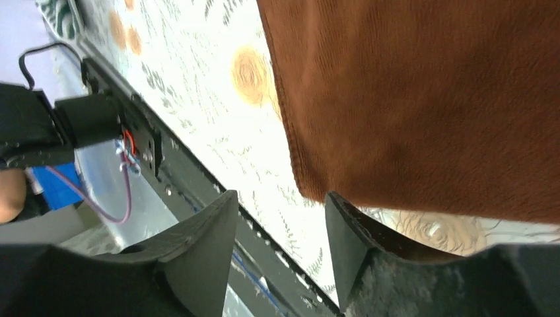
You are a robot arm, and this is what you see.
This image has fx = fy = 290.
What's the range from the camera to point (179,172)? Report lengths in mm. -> roughly 323 mm
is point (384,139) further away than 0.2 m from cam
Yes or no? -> no
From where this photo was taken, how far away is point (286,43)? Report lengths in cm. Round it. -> roughly 16 cm
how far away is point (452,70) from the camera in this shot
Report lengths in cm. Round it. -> roughly 11 cm
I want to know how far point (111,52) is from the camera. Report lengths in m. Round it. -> roughly 0.34 m
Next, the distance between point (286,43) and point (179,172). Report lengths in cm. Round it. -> roughly 22 cm
